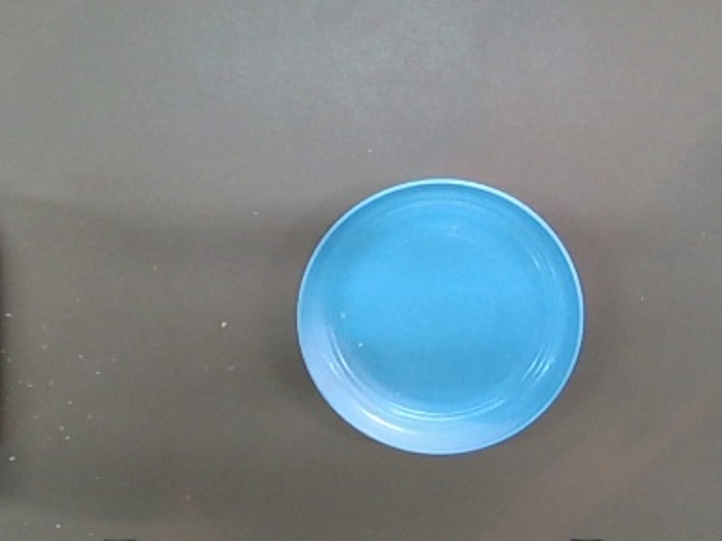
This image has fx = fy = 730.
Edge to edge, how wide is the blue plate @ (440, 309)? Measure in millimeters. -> 198 millimeters
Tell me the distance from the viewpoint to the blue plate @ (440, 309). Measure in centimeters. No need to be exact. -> 52 centimeters
